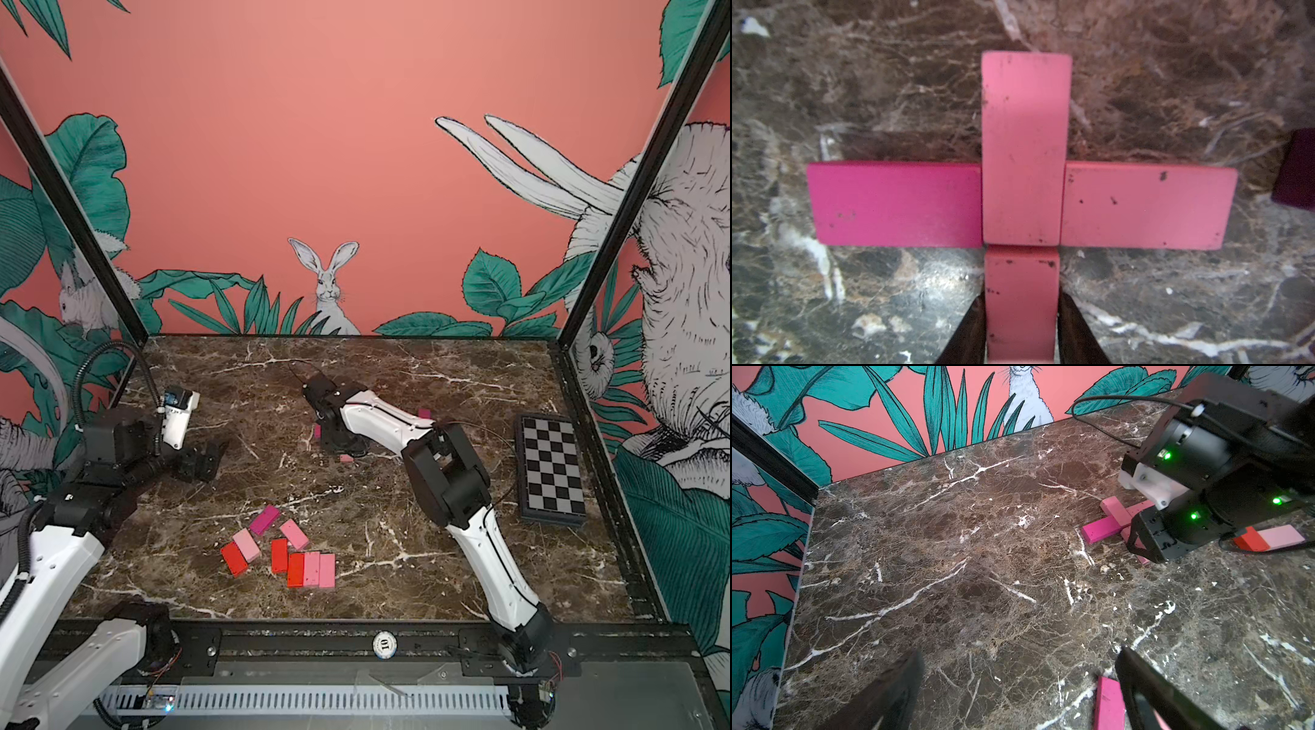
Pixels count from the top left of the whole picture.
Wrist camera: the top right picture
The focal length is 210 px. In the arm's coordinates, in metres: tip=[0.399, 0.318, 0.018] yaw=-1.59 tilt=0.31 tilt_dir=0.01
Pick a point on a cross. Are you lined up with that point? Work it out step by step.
Cross: at (896, 205)
Spot straight below the gripper: (1022, 303)
Gap right in the image ≈ -0.046 m
Gap up in the image ≈ 0.047 m
Image right, in the arm's axes = (cos(yaw), sin(yaw)) = (cos(-1.59), sin(-1.59)) = (-0.019, -1.000)
Image up, in the arm's axes = (-sin(yaw), cos(yaw)) = (1.000, -0.019)
Move = gap right · image right + gap up · image up = -0.046 · (-0.019, -1.000) + 0.047 · (1.000, -0.019) = (0.048, 0.045) m
New position = tip + move = (0.399, 0.318) + (0.048, 0.045) = (0.447, 0.363) m
Length of the move = √(0.048² + 0.045²) = 0.066 m
Lined up (within 0.02 m)? 0.066 ≥ 0.02, so no
